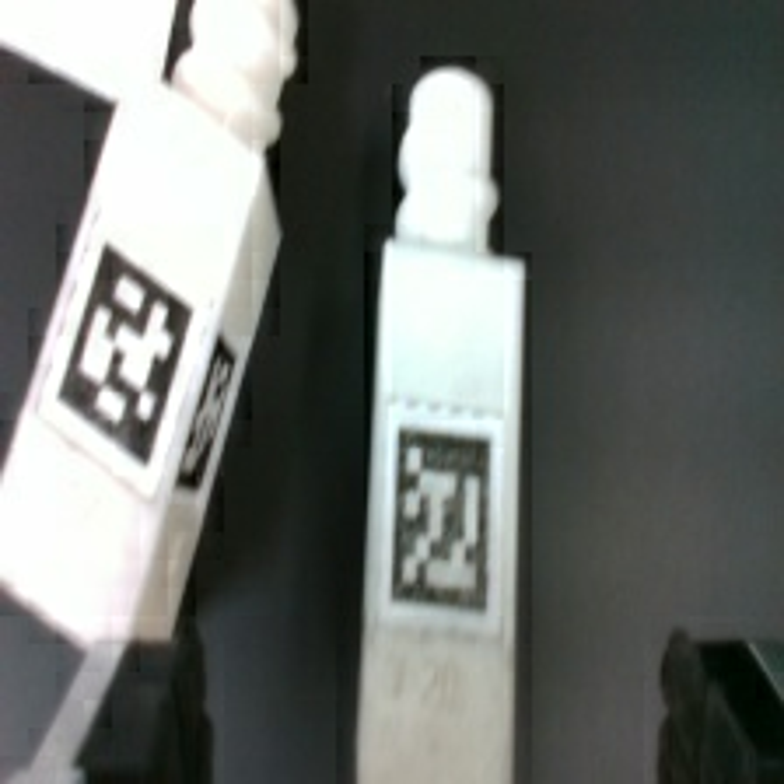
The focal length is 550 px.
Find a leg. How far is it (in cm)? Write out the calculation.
Location: (449, 421)
Endpoints: (374, 426), (518, 429)
Size in pixels = √((518 - 374)² + (429 - 426)²) = 144 px
True size ≈ 3.0 cm
Depth = focal length × true size / size in pixels = 550 × 3.0 / 144 = 11.5 cm
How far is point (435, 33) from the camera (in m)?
0.150
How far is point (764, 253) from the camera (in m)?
0.153
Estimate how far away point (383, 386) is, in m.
0.114
